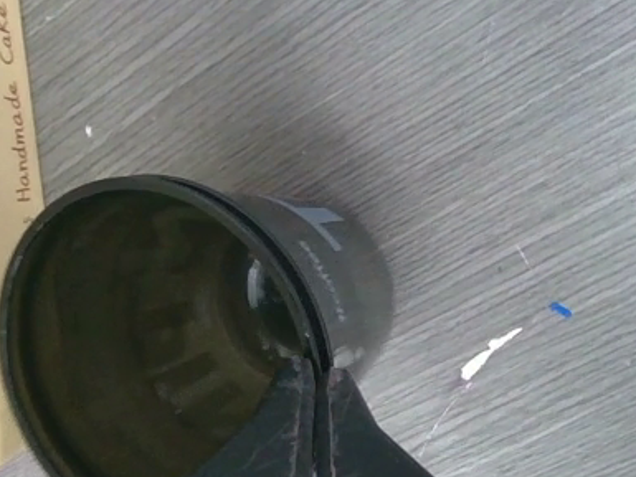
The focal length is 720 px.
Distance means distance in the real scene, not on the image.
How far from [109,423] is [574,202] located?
0.518ft

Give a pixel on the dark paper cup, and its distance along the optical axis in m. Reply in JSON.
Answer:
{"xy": [136, 337], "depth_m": 0.198}

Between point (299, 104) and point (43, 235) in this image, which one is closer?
point (43, 235)

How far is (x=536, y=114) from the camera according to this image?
23.1cm

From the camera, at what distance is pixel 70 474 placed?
0.17m

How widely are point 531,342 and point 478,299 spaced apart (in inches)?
0.92

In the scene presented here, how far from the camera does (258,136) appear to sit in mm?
253

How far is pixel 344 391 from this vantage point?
0.12 m

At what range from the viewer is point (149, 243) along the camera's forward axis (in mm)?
193

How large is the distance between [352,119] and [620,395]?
0.430 feet

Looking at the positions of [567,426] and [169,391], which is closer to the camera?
[169,391]

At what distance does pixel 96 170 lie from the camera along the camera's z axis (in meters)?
0.27

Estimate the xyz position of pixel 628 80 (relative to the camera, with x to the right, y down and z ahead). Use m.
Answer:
(0.096, -0.049, 0.223)

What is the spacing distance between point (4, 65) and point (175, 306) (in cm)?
11.5

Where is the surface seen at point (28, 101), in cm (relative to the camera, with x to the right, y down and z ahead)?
(-10.5, -5.0, 26.7)

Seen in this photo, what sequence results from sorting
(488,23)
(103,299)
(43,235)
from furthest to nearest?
(488,23)
(103,299)
(43,235)

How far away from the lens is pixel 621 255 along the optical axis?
23.2 cm

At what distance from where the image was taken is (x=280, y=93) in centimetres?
24.9
